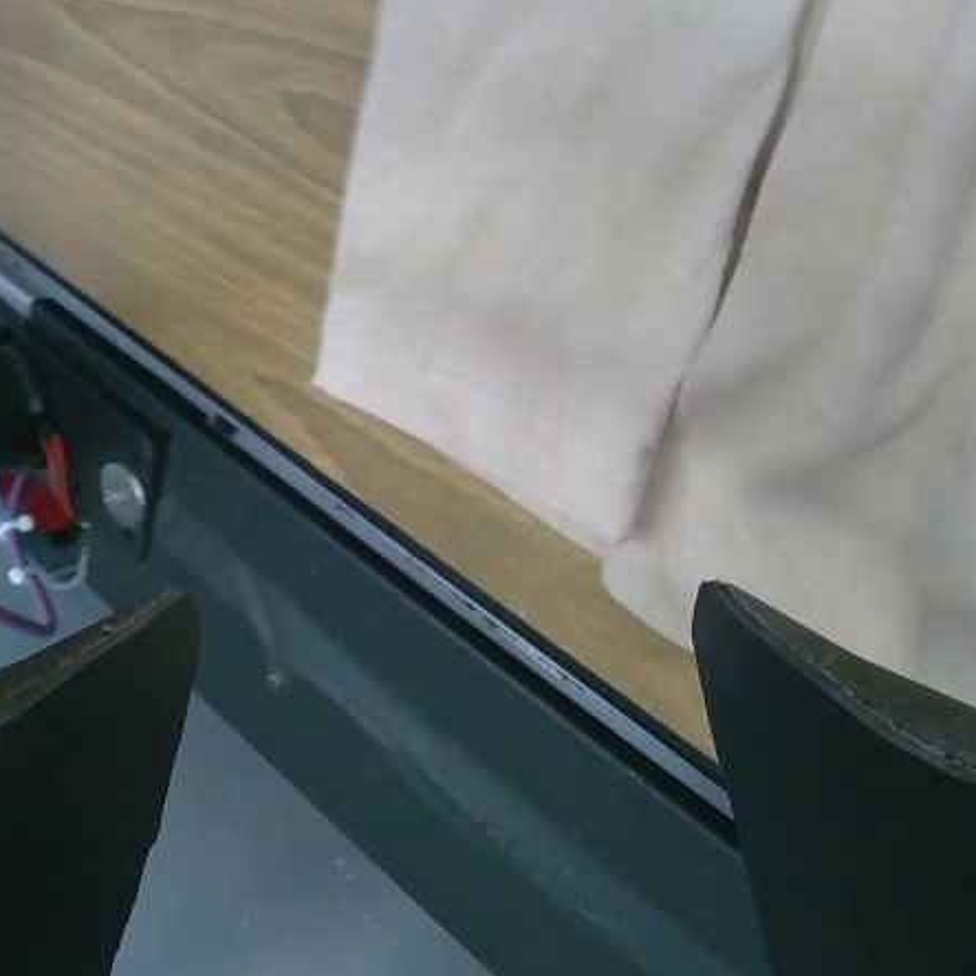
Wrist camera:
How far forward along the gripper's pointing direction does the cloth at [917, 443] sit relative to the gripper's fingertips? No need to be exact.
4 centimeters
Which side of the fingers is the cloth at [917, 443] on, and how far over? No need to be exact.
right 10 centimeters
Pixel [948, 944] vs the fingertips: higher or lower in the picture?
lower
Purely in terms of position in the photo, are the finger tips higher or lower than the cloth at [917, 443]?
lower
